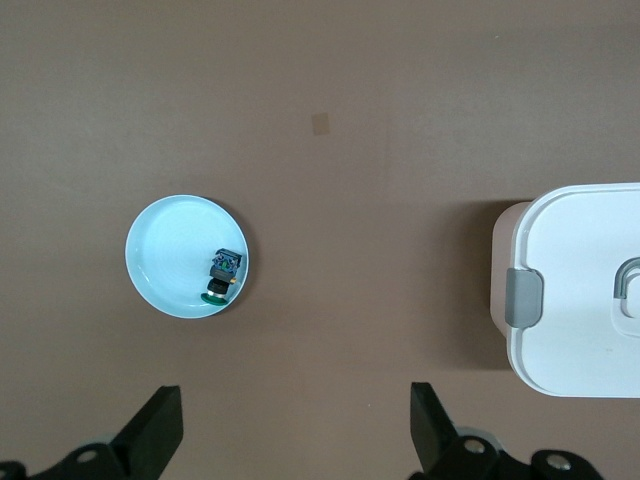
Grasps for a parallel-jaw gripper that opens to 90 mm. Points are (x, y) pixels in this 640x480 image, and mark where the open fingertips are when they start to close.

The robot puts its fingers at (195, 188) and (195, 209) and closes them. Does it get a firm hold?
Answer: Yes

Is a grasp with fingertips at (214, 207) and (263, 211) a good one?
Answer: No

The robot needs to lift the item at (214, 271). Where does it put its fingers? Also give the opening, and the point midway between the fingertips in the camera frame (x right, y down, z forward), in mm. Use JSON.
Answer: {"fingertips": [[202, 285], [218, 317]], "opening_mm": 54, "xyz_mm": [-171, 87, 588]}

